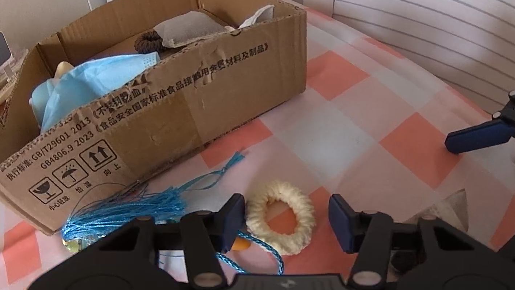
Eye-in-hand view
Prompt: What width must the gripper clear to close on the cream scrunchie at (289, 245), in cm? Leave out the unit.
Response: 4.3

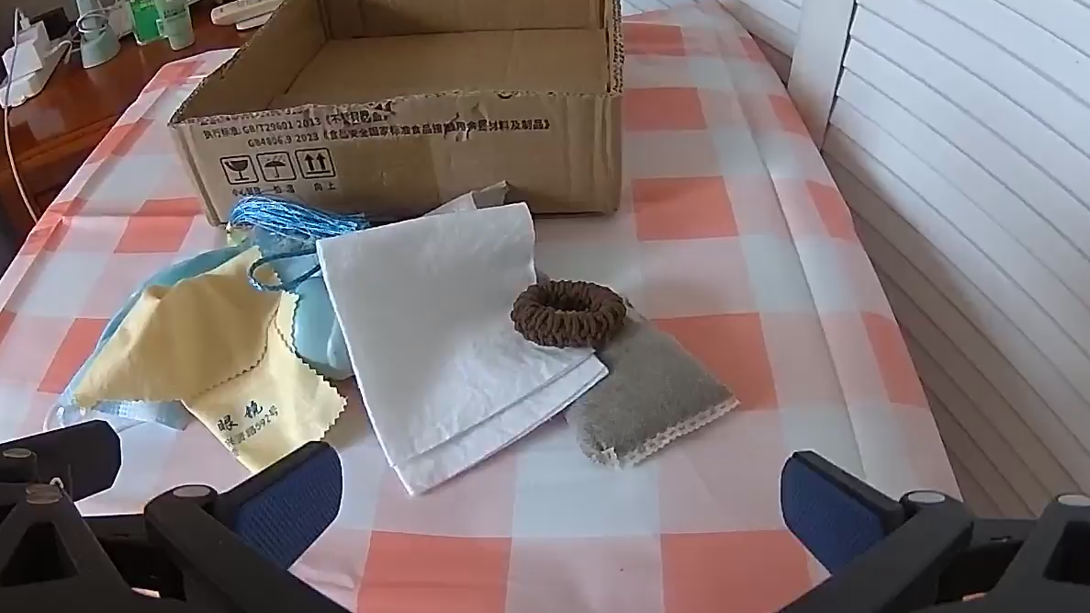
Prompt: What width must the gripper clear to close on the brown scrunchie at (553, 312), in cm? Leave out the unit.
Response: 4.8

